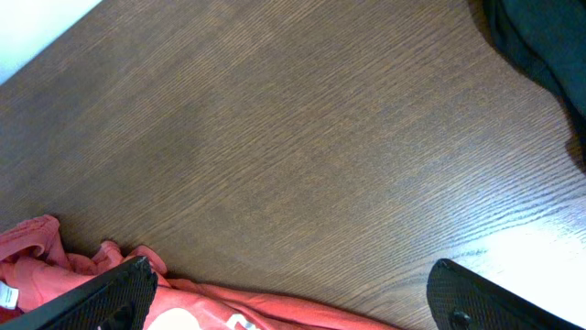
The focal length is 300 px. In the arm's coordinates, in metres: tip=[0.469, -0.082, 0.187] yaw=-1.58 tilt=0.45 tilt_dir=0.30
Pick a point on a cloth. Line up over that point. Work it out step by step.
Cloth: pixel (43, 270)
Going straight down, the gripper lands at: (321, 200)
Offset right in the image: about -0.266 m
Offset up in the image: about -0.069 m
Image right, in the arm's axes = (cos(yaw), sin(yaw)) = (cos(-1.58), sin(-1.58)) = (-0.009, -1.000)
Image up, in the arm's axes = (-sin(yaw), cos(yaw)) = (1.000, -0.009)
Move = offset right * image right + offset up * image up = -0.266 * (-0.009, -1.000) + (-0.069) * (1.000, -0.009) = (-0.067, 0.267) m
New position = tip + move = (0.469, -0.082) + (-0.067, 0.267) = (0.402, 0.185) m
Length of the move = sqrt((-0.067)^2 + 0.267^2) = 0.275 m
Lined up already (within 0.02 m)? 0.275 >= 0.02, so no
